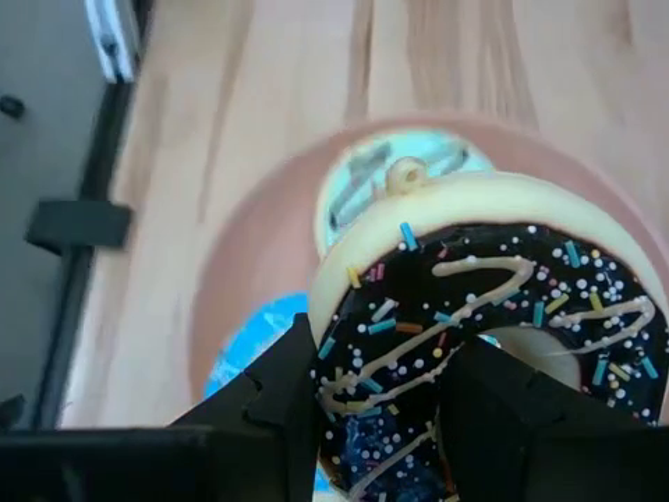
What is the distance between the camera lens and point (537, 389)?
6.9 centimetres

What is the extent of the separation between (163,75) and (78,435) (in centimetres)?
25.0

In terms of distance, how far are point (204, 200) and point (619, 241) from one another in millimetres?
179

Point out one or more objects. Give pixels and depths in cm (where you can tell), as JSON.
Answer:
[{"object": "green donut", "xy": [392, 173]}, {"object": "dark brown donut", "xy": [496, 299], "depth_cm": 8.4}, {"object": "pink plate", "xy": [233, 280], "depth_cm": 18.7}, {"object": "light blue donut", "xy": [248, 339]}]

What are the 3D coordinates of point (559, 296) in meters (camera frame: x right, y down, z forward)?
(0.042, 0.009, 0.085)

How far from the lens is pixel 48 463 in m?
0.036

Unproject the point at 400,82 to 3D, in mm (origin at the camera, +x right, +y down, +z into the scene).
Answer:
(32, -81, 220)

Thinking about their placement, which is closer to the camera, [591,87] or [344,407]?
[344,407]

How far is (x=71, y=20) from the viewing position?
0.268m

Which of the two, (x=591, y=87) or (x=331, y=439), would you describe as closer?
(x=331, y=439)

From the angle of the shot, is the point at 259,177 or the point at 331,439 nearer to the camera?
the point at 331,439

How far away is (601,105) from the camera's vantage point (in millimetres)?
204

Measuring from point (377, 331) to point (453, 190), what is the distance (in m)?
0.030

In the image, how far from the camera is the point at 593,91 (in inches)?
8.12

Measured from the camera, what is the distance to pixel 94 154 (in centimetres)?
23.5

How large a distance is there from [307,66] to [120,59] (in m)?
0.105

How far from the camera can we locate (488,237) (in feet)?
0.264

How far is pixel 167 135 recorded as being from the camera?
0.235m
